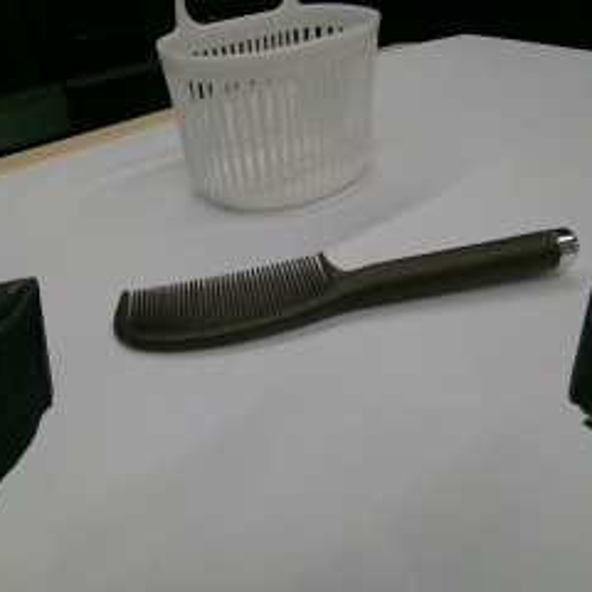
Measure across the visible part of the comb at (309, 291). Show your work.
Actual size ≈ 21.6 cm
Endpoints: (114, 330), (574, 240)
Size in pixels = √((574 − 114)² + (330 − 240)²) = 469 px
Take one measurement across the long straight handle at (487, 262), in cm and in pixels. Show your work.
Actual size ≈ 11.2 cm
Endpoints: (342, 291), (579, 244)
Size in pixels = √((579 − 342)² + (291 − 244)²) = 242 px
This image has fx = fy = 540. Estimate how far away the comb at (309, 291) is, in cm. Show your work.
Distance from the camera = focal length × actual size / size in pixels = 540 × 21.6 / 469 = 24.9 cm
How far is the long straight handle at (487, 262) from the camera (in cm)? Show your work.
Distance from the camera = focal length × actual size / size in pixels = 540 × 11.2 / 242 = 25.0 cm
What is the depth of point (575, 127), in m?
0.405
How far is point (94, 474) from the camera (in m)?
0.185
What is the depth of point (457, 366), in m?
0.214
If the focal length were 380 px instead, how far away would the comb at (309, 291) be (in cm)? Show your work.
Distance from the camera = focal length × actual size / size in pixels = 380 × 21.6 / 469 = 17.5 cm
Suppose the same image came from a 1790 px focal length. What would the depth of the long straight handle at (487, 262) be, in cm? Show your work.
Distance from the camera = focal length × actual size / size in pixels = 1790 × 11.2 / 242 = 82.8 cm
